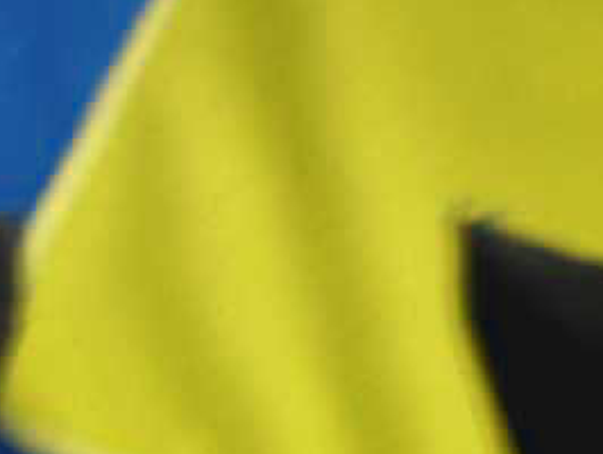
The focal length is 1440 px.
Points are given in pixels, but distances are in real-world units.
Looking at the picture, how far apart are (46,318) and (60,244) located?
0.061 ft

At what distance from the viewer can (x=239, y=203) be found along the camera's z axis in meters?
0.313

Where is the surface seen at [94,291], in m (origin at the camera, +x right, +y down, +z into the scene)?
(-0.043, 0.013, 0.298)

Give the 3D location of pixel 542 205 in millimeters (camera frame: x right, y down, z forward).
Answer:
(53, -5, 320)

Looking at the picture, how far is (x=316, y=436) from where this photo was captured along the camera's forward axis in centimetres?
28.4

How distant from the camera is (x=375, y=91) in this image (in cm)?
33.4

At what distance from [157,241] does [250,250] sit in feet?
0.065

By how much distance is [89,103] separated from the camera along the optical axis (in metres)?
0.326

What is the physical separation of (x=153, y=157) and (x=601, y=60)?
0.357 feet

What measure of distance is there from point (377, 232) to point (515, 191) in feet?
0.110

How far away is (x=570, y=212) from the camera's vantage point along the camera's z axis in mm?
319

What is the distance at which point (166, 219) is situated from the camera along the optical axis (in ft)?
1.015

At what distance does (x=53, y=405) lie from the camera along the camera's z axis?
0.928 feet

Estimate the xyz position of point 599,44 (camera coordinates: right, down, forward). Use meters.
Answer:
(0.071, -0.043, 0.345)

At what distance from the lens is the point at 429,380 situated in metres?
0.292

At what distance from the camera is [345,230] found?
1.022 ft

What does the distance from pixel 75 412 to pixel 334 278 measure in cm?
6.1

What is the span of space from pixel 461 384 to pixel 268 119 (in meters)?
0.077
